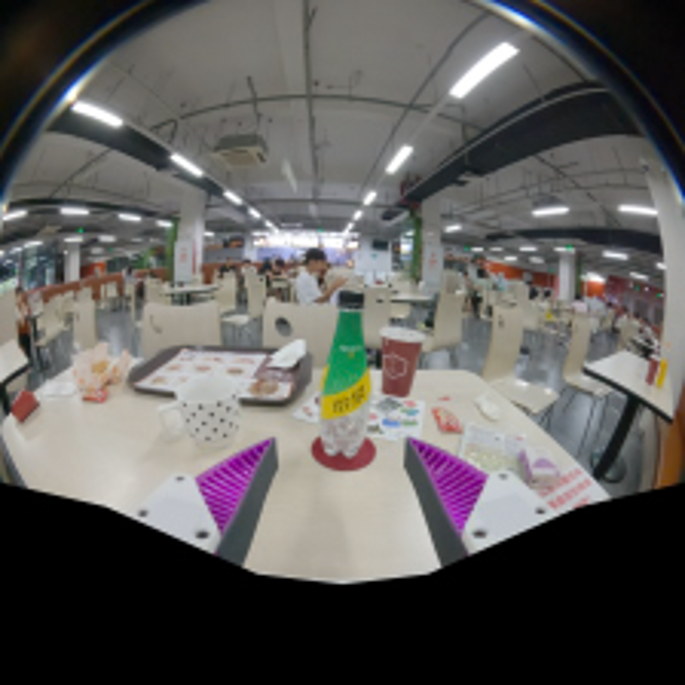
| pixel of the red cup | 399,368 |
| measured depth of the surface at 200,350 (metres) | 0.684 |
| distant one of the surface at 509,163, the surface at 319,129 | surface at 319,129 |
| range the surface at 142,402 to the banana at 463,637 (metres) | banana not visible |
| white cup position in the image | 209,405 |
